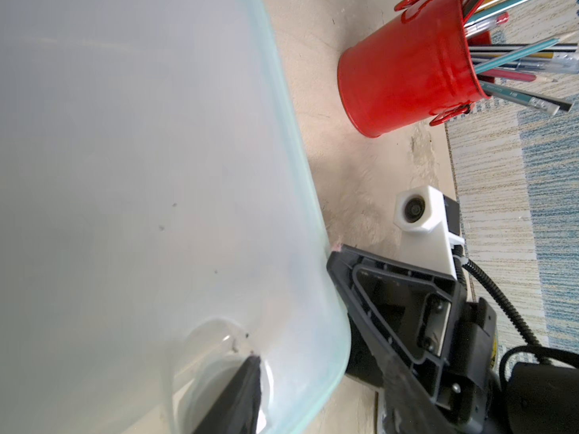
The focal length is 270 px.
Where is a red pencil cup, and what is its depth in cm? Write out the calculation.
Pixel: (406, 77)
Edges: (337, 79), (467, 45)
Size in pixels = √((467 − 337)² + (79 − 45)²) = 134 px
Physical size ≈ 10.7 cm
Depth = focal length × physical size / size in pixels = 270 × 10.7 / 134 = 21.6 cm
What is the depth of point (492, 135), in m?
0.47
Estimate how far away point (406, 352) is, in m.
0.14
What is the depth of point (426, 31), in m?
0.21
